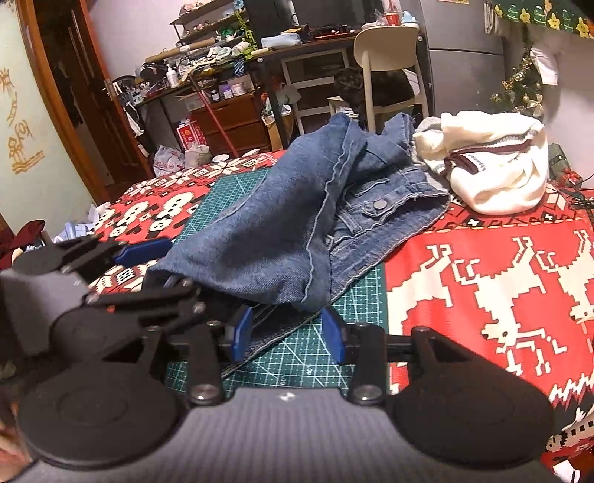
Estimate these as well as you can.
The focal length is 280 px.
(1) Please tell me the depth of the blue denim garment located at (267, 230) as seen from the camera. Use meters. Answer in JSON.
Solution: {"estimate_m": 0.219}
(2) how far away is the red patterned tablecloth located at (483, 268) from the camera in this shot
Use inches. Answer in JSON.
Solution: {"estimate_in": 8.8}
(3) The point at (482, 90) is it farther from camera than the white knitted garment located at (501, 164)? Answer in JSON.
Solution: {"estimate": true}
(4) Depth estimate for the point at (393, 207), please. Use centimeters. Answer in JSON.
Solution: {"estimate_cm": 30.1}
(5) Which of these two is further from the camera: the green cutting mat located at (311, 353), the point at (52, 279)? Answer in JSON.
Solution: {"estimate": "green cutting mat located at (311, 353)"}
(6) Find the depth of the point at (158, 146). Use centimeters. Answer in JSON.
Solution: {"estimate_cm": 236.0}
